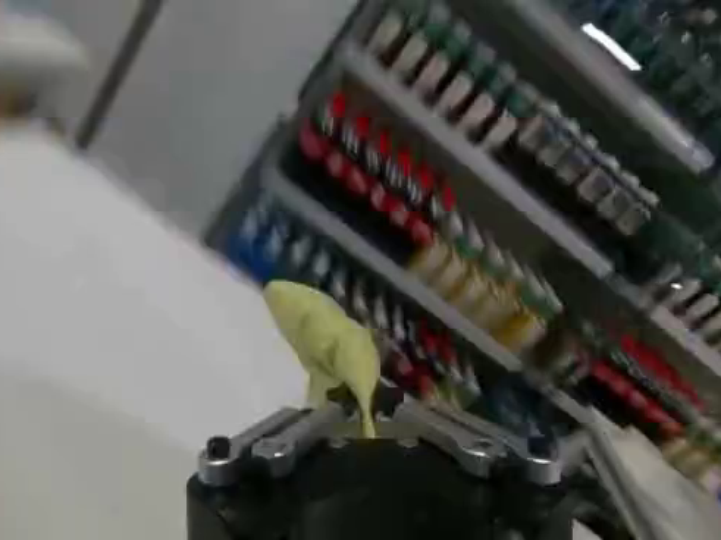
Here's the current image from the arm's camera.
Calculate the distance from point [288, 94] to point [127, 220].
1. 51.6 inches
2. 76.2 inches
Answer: 1
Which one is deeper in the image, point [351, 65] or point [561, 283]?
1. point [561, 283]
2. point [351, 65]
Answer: 1
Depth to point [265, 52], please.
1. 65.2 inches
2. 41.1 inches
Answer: 1
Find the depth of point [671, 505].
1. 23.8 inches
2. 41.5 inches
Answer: 2
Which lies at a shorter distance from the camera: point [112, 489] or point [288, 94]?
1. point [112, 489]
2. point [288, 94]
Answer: 1
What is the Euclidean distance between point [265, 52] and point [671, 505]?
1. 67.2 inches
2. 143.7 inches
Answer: 1
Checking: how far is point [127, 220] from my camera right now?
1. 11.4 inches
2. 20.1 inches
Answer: 2
